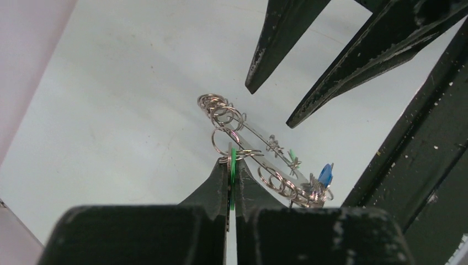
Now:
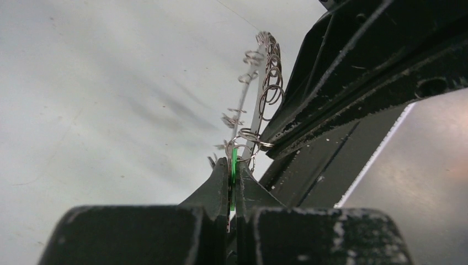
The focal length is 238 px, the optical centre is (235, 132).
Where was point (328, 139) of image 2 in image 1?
[436, 147]
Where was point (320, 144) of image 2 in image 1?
[426, 153]
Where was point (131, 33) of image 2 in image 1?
[207, 66]
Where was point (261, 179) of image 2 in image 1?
[348, 198]
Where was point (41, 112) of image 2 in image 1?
[146, 141]
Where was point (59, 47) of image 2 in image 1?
[156, 88]
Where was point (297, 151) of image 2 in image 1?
[392, 164]
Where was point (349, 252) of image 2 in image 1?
on the gripper
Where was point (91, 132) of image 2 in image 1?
[180, 155]
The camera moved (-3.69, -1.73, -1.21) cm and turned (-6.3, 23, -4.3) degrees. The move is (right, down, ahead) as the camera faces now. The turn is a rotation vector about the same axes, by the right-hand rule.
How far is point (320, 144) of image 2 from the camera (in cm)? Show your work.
Match in image 1: (426, 153)
Lens distortion: small
With the camera's turn undone = (426, 153) rotated by (6.3, -23, 4.3) degrees = (301, 133)
Disparity in x = 301 - 320 = -19 px
Pixels from centre = 301 - 235 = 66 px
Depth = (focal length * move right - pixels from centre * move ahead) / disparity = (238 * (-3.69) - 66 * (-1.21)) / (-19) = (-878.22 - (-79.86)) / (-19) = -798.36 / (-19) = 42.0 cm
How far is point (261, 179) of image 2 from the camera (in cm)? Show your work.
Match in image 1: (348, 198)
Lens distortion: small
With the camera's turn undone = (348, 198) rotated by (6.3, -23, 4.3) degrees = (240, 170)
Disparity in x = 240 - 261 = -21 px
Pixels from centre = 240 - 235 = 5 px
Depth = (focal length * move right - pixels from centre * move ahead) / disparity = (238 * (-3.69) - 5 * (-1.21)) / (-21) = (-878.22 - (-6.05)) / (-21) = -872.17 / (-21) = 41.5 cm
